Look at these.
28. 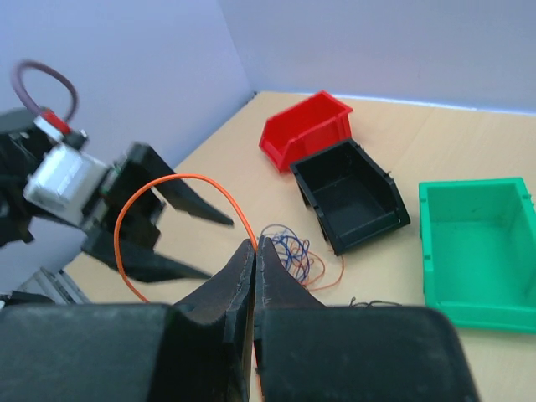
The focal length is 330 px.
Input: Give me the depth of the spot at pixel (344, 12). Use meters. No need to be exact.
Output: 0.68 m
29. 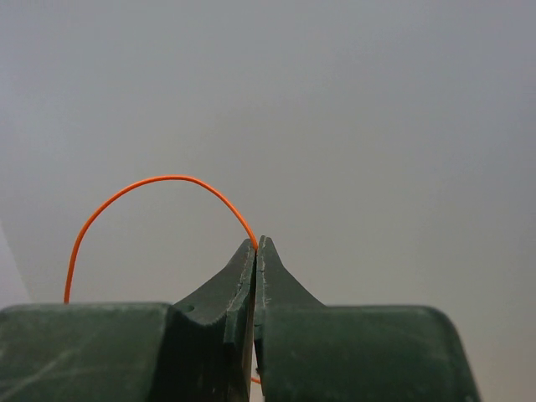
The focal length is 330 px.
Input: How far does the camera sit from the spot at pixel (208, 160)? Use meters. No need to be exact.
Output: 0.60 m
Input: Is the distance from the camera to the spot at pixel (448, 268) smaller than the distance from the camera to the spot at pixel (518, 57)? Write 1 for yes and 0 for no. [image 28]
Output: 1
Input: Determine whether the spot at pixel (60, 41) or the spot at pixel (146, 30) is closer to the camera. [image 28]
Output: the spot at pixel (60, 41)
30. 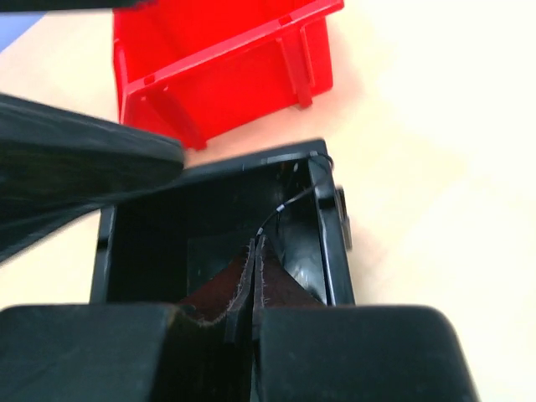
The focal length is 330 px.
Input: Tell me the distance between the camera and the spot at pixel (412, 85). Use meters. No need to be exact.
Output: 0.24 m
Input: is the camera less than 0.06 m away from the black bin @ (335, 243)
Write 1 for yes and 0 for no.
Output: 0
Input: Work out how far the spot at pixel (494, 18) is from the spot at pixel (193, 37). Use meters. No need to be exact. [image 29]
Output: 0.45 m
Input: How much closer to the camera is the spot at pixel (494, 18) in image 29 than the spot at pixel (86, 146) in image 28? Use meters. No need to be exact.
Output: 0.27 m
